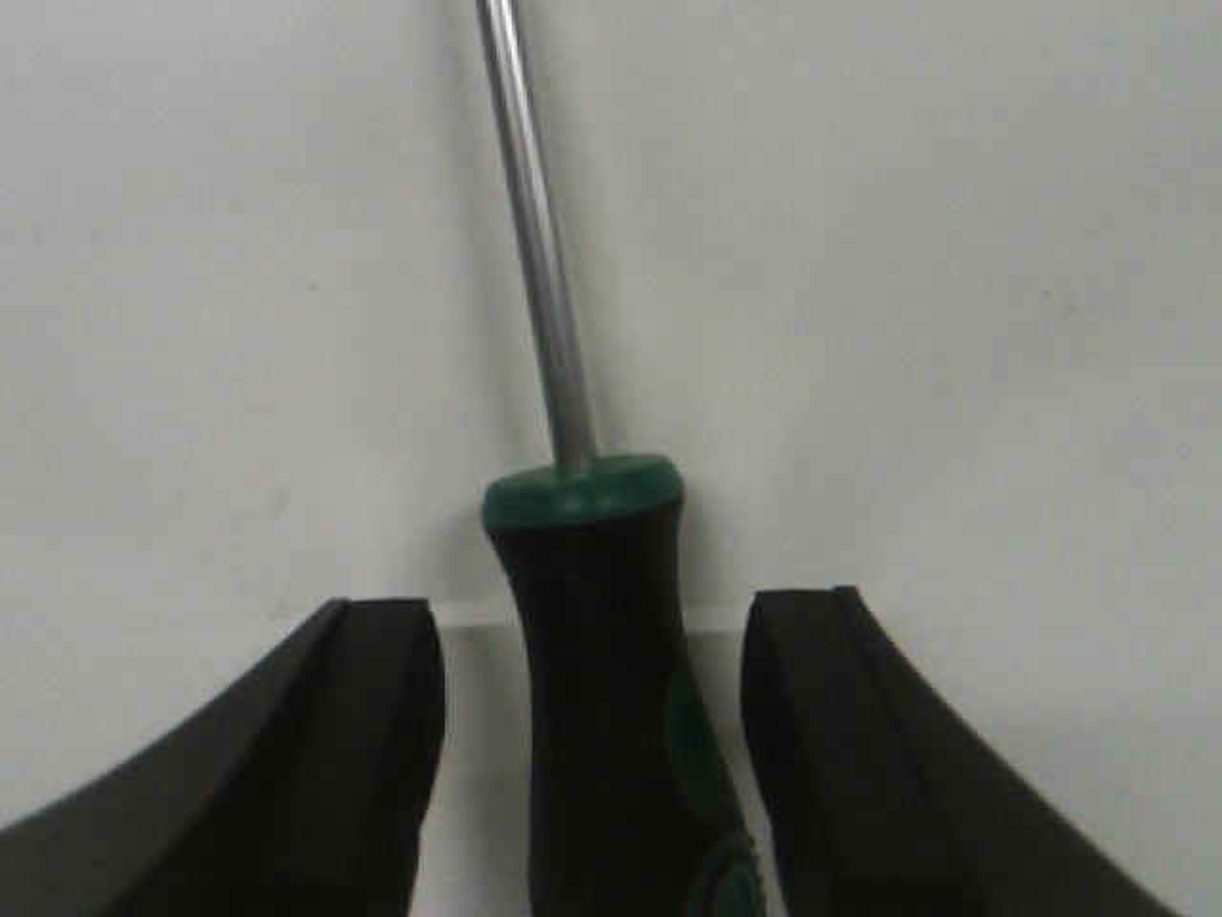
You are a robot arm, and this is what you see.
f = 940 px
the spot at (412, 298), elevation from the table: 0 mm
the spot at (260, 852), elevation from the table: 70 mm
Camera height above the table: 141 mm
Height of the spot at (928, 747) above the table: 61 mm
